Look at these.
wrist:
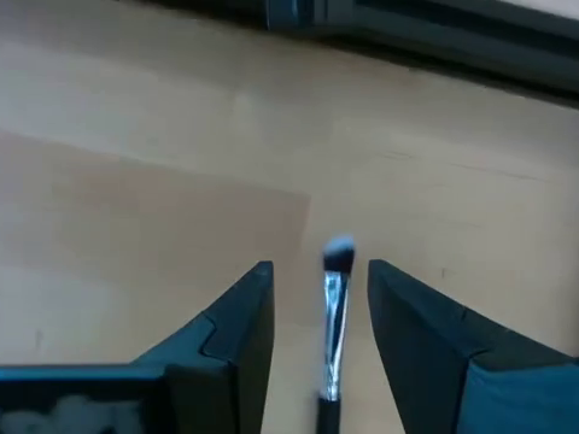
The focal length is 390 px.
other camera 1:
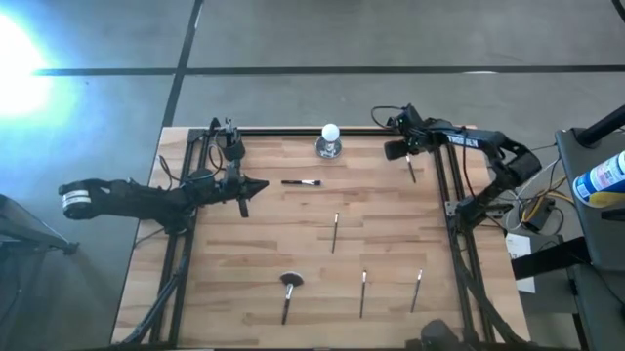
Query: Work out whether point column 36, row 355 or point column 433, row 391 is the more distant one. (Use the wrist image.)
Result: point column 36, row 355
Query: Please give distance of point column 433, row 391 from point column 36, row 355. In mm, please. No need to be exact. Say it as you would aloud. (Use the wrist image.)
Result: one hundred thirty-four millimetres
